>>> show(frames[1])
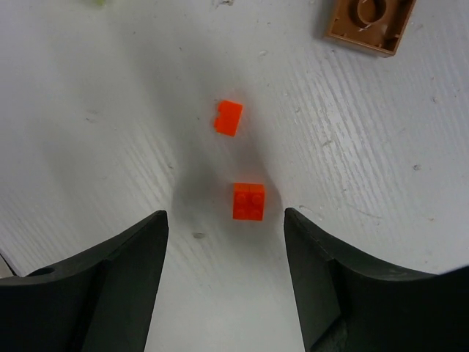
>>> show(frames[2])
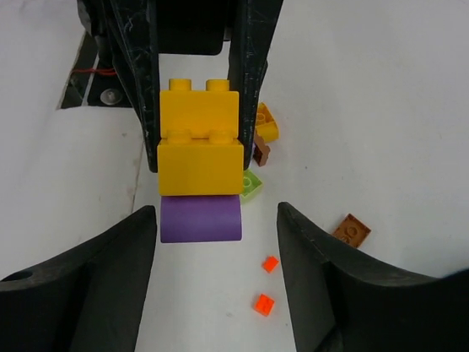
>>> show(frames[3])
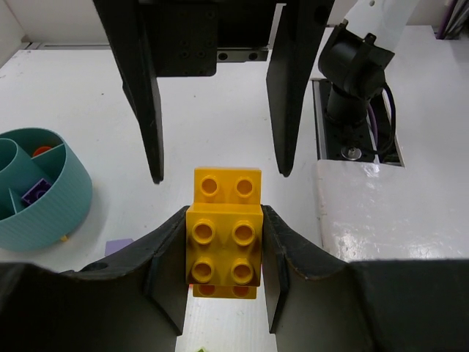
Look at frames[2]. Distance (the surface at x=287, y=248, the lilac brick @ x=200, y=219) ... 3.5cm.
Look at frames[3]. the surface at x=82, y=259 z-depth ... 37.3cm.
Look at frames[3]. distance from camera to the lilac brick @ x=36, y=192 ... 34.0cm.
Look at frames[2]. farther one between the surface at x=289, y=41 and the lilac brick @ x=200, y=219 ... The surface at x=289, y=41.
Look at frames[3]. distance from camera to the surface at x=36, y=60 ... 66.2cm.
